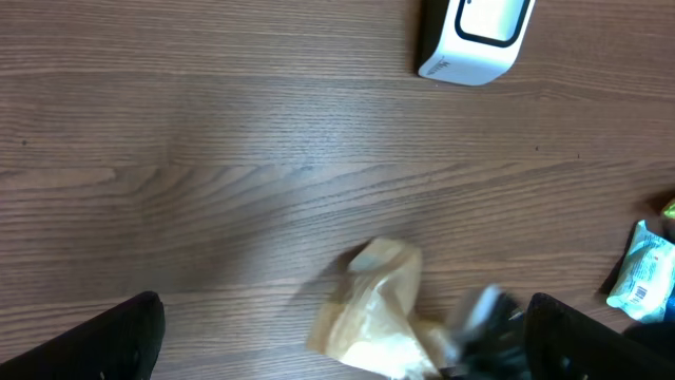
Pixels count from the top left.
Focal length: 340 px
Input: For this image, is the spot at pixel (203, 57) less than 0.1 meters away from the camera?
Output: no
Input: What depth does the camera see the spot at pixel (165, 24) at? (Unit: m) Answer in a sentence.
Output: Seen from the camera, the spot at pixel (165, 24) lies at a depth of 0.322 meters.
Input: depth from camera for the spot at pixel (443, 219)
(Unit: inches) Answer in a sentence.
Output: The distance from the camera to the spot at pixel (443, 219) is 15.9 inches.
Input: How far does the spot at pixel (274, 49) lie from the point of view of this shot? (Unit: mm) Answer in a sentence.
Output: In this image, the depth of the spot at pixel (274, 49) is roughly 347 millimeters.
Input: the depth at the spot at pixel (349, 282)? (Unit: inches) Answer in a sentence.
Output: Looking through the camera, the spot at pixel (349, 282) is about 13.9 inches away.
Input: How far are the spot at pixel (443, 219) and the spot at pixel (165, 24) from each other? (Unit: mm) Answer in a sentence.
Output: Between the spot at pixel (443, 219) and the spot at pixel (165, 24), the distance is 355 millimeters.
